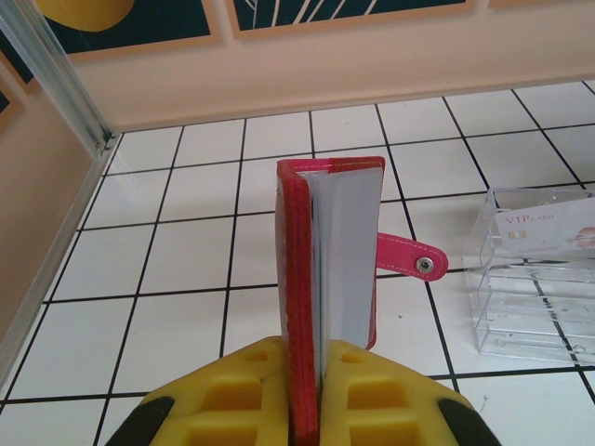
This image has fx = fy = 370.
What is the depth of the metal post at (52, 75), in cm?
53.3
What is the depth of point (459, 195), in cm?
42.3
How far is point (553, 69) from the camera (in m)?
0.558
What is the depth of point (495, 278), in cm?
35.2
